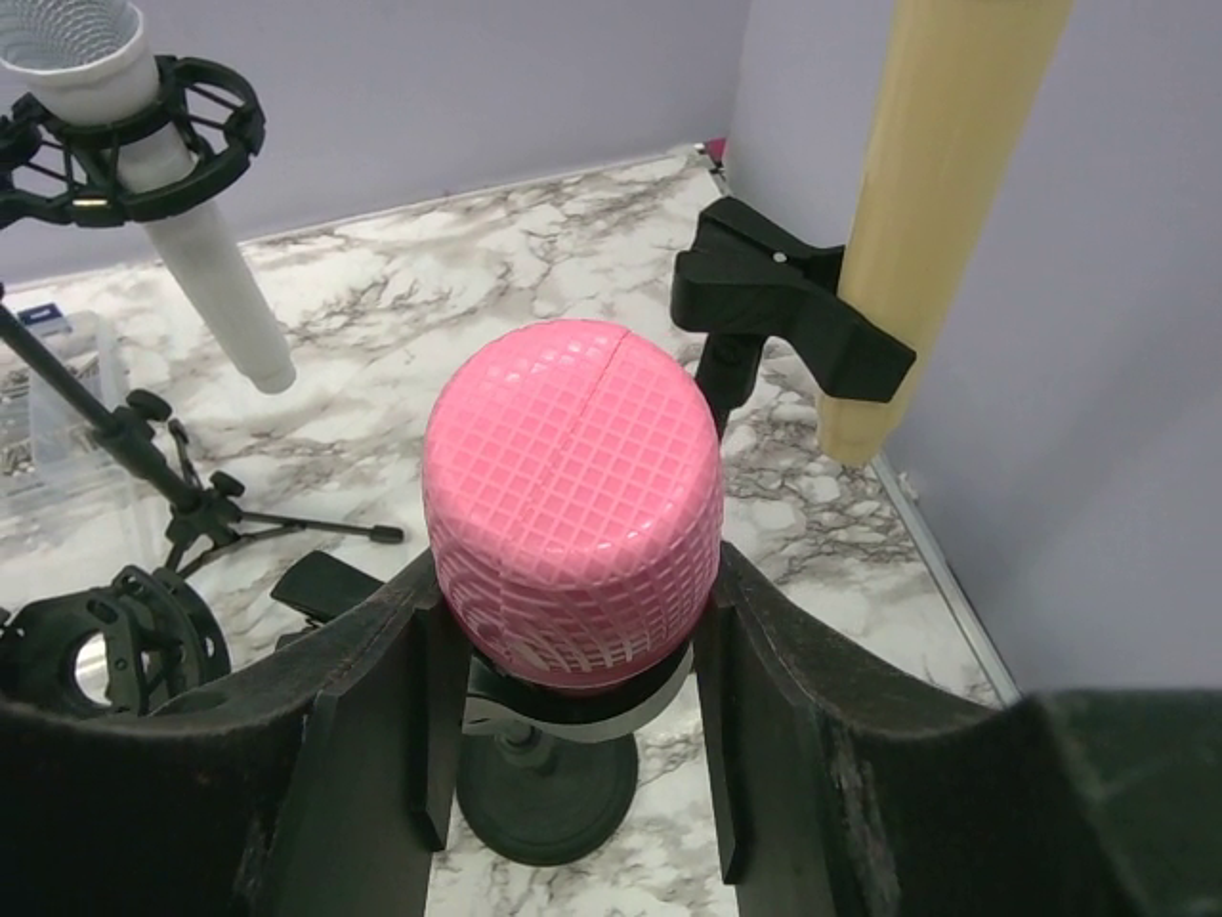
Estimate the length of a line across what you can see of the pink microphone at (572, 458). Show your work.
True size ≈ 5.3 cm
Endpoints: (572, 321), (572, 692)
Size in the image = 692 − 321 = 371 px
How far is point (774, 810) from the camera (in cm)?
7.7
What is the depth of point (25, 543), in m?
0.508
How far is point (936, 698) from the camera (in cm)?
7.2
